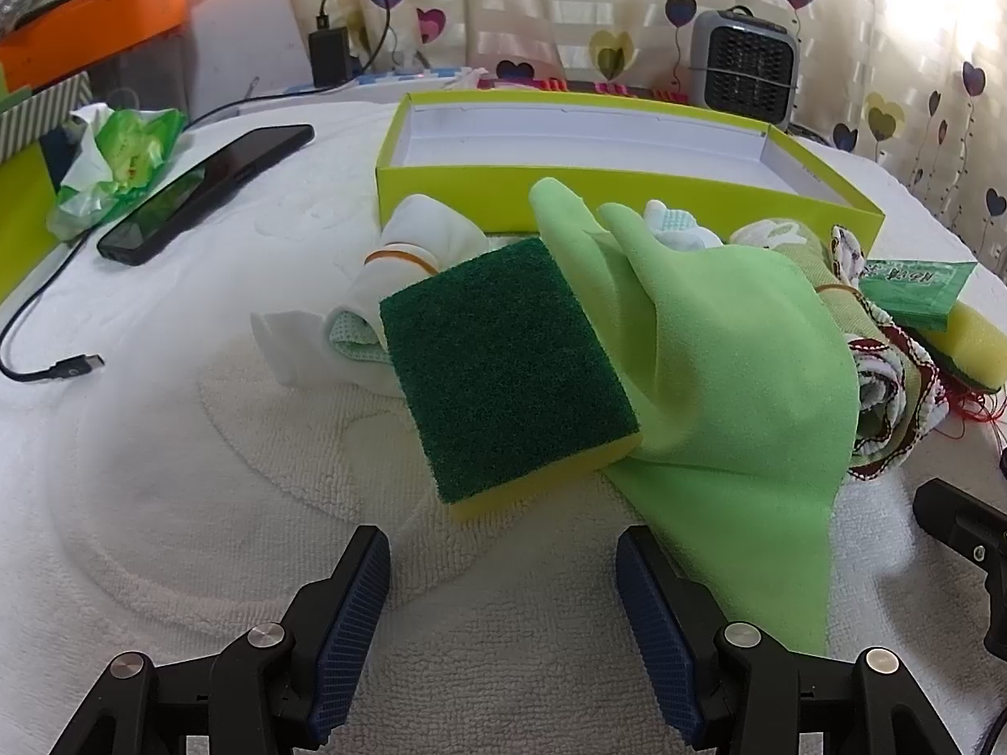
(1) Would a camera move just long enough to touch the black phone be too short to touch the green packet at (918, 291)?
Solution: no
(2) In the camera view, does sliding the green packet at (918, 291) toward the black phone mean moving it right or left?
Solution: left
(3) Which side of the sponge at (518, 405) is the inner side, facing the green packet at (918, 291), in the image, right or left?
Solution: right
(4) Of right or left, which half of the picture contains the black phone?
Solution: left
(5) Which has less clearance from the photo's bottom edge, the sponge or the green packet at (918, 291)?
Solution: the sponge
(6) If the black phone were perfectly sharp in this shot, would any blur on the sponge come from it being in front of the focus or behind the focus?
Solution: in front of the focus
